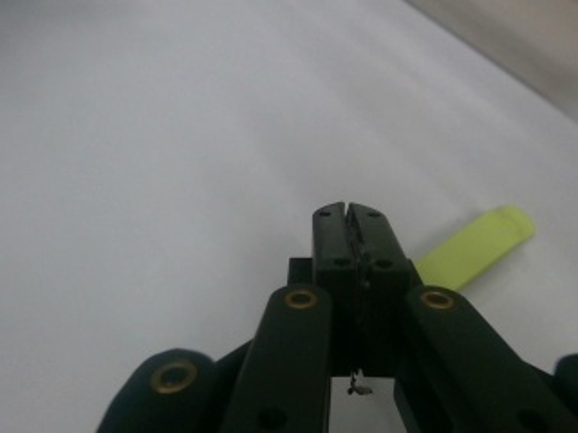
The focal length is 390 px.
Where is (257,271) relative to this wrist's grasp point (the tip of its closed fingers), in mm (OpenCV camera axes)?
(-24, 11, 10)

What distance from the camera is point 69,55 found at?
0.171 m

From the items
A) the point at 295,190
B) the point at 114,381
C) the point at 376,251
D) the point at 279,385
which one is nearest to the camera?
the point at 279,385

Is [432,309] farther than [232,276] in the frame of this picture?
No

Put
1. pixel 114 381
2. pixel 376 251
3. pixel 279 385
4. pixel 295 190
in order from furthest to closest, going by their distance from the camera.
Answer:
pixel 295 190, pixel 114 381, pixel 376 251, pixel 279 385

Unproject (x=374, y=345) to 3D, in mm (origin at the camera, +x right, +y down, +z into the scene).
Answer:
(17, 25, 76)

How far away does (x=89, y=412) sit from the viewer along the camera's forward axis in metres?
0.105

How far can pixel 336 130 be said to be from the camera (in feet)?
0.485

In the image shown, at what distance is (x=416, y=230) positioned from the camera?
127 millimetres

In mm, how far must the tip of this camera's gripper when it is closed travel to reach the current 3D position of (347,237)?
23

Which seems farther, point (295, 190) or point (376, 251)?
point (295, 190)

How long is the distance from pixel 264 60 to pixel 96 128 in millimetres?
72

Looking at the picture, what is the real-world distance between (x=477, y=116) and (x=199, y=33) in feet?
0.407

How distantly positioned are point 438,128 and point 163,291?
11.3cm

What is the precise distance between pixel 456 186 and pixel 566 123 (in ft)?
0.188

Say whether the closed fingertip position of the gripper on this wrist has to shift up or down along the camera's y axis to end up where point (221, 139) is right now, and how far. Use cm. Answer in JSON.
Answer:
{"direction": "up", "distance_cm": 3.5}

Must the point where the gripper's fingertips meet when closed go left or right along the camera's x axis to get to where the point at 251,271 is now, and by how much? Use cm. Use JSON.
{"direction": "left", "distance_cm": 2.5}

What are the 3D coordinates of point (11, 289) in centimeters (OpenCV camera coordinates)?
(-8.4, 2.2, 12.2)

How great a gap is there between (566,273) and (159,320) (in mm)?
125

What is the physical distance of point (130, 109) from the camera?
15.5 centimetres

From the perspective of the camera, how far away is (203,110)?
6.06 inches

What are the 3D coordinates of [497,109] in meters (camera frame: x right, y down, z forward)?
(0.083, -0.043, 0.152)

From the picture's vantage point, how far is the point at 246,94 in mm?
158

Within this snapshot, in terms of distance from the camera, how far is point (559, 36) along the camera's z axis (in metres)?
0.171

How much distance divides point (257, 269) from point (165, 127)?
6.8 centimetres

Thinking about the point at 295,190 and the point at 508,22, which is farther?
the point at 508,22

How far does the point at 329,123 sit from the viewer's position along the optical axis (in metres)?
0.150
